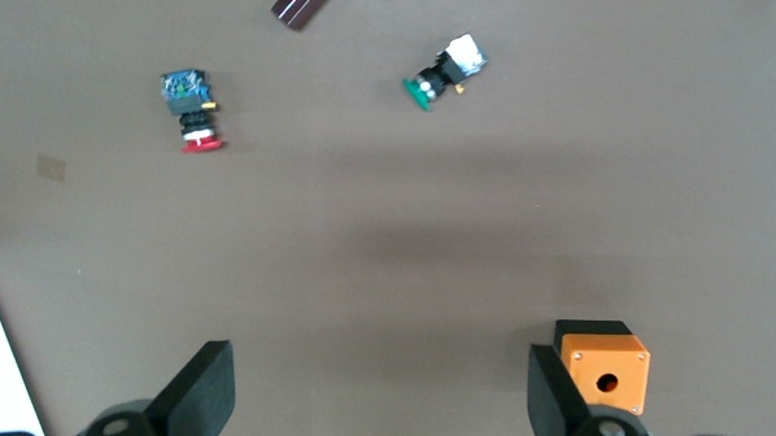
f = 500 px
[request] If the red button near (192, 112) were pushed sideways until it fit snugly against the green button near (444, 77), which way would it travel in the photo, right or left?
[reply] right
[request] If the gripper swept sideways toward the red button near (192, 112), which of its sides, left or right, would the gripper reach last, as seen from the camera?
[reply] left
